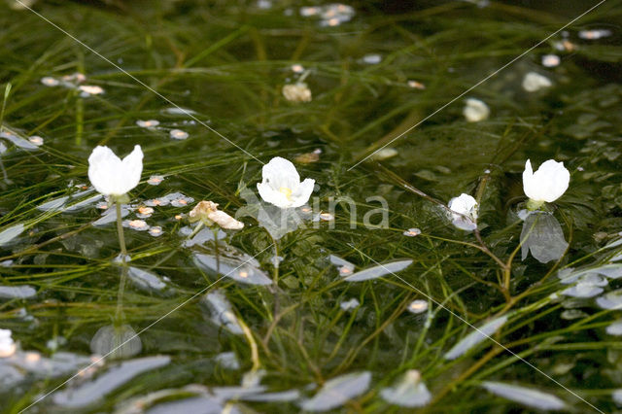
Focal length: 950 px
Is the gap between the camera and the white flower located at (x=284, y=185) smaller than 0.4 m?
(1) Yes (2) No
1
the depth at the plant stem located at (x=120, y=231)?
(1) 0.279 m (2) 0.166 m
1
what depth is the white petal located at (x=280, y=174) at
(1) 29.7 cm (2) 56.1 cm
1
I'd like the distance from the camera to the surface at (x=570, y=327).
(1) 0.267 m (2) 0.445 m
1
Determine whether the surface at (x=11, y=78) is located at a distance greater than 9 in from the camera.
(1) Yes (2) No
1
